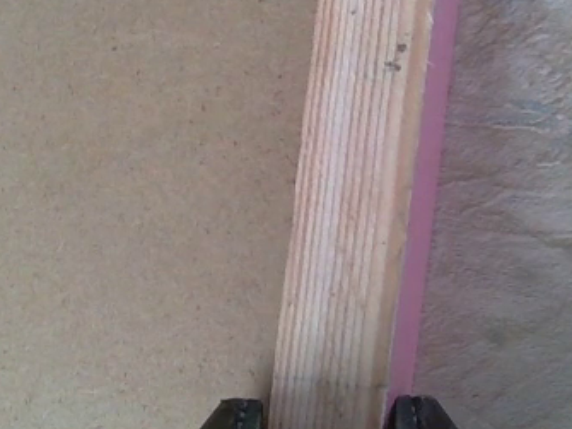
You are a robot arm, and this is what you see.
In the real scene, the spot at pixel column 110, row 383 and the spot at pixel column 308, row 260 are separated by 5.4 centimetres, point to point.
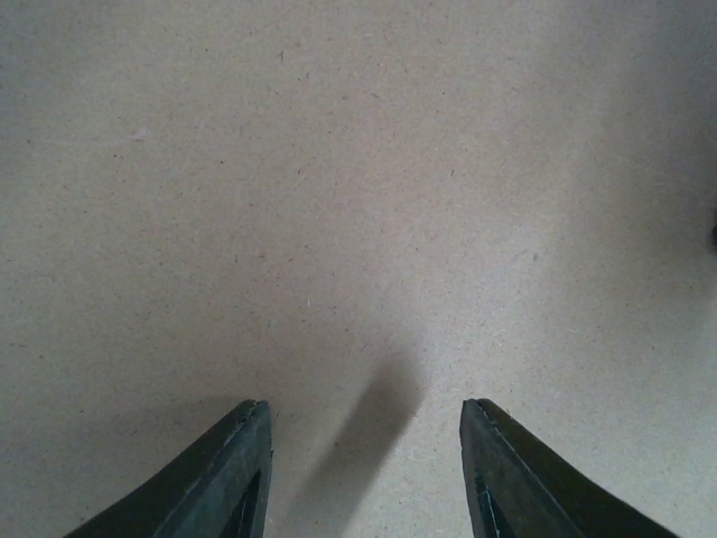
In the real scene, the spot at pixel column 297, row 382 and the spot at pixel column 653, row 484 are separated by 12.5 centimetres, point to point.
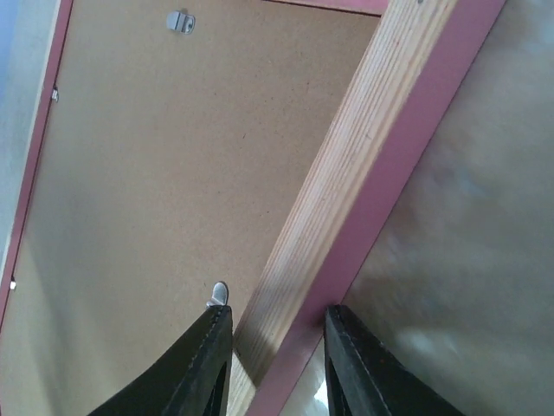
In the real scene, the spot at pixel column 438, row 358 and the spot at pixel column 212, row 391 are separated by 5.5 centimetres, point to point.
